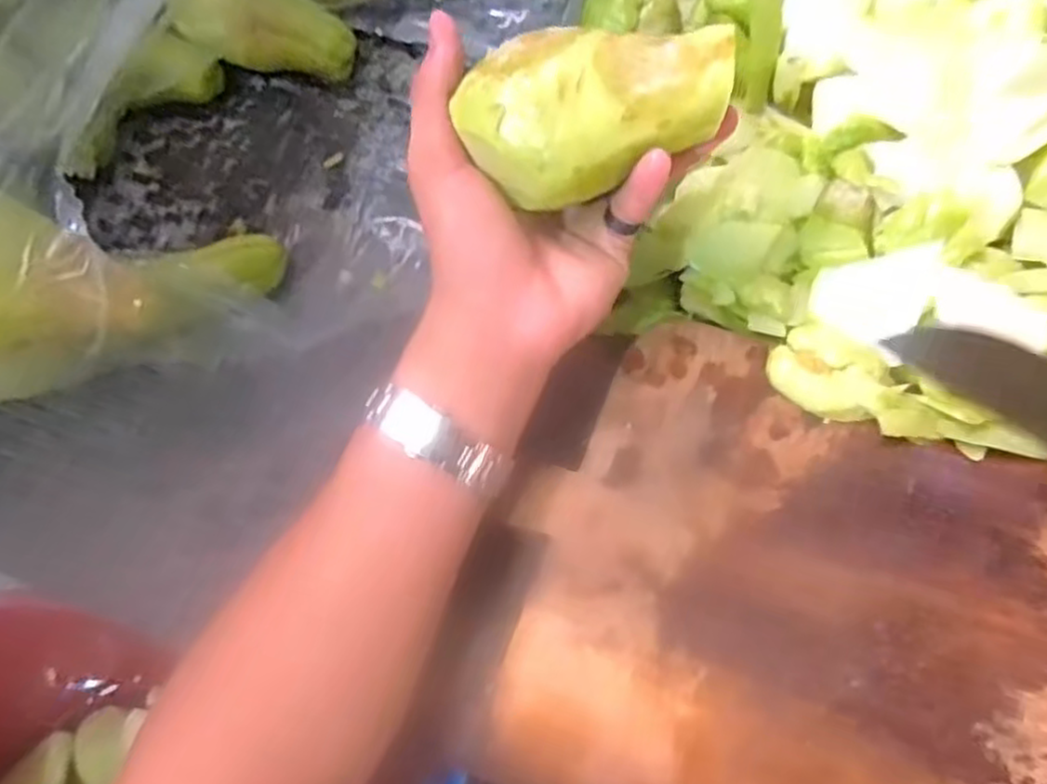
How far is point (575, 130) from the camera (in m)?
0.272
